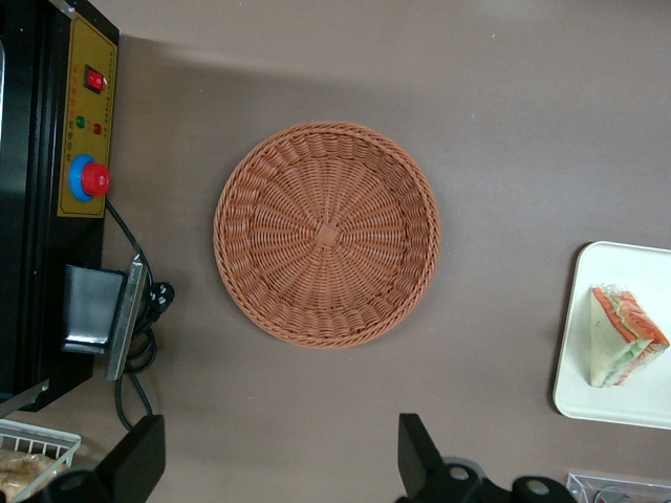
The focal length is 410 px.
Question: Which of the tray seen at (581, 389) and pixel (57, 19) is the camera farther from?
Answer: The tray seen at (581, 389).

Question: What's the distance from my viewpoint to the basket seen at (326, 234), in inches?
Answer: 22.0 inches.

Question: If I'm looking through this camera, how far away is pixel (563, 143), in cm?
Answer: 57.1 centimetres.

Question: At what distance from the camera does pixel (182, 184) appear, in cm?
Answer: 56.1 centimetres.

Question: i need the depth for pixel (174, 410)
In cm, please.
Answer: 58.6 centimetres.

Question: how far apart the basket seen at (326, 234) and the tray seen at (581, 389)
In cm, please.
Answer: 44.0 centimetres.

